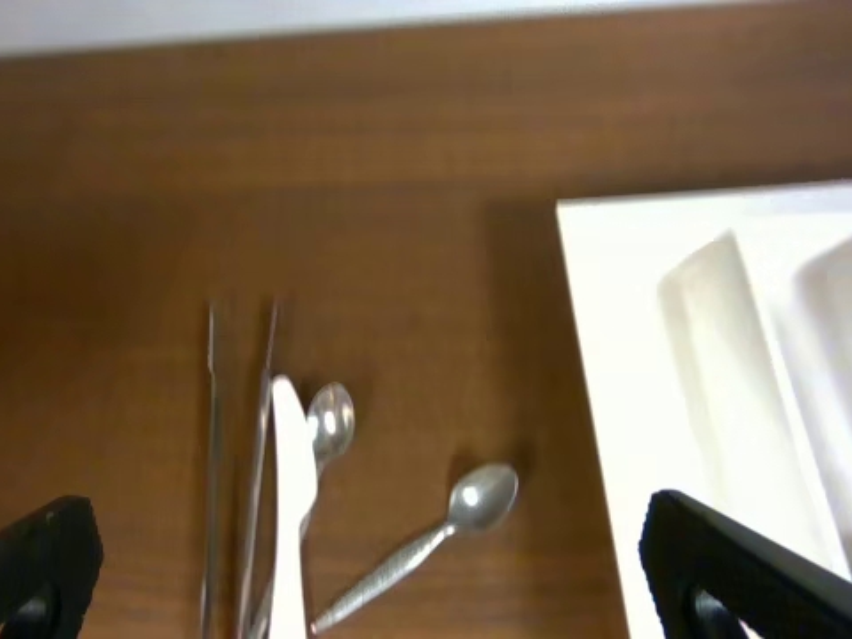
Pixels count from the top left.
- To touch the spoon seen at x=485, y=490 and then the white knife seen at x=291, y=428, should the gripper travel to the left or right?
- left
- Knock the white knife seen at x=291, y=428 into the spoon seen at x=485, y=490: which way does the spoon seen at x=485, y=490 go on camera, right or left?
- right
